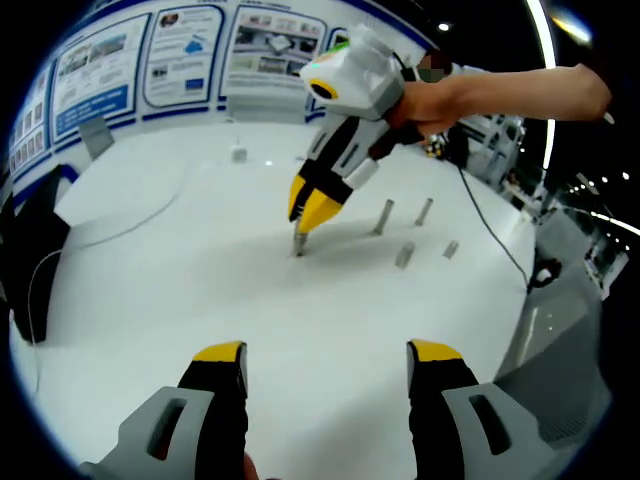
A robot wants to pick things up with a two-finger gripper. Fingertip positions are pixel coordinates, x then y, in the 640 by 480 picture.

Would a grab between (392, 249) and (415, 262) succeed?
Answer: Yes

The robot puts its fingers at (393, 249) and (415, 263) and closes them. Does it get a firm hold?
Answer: Yes

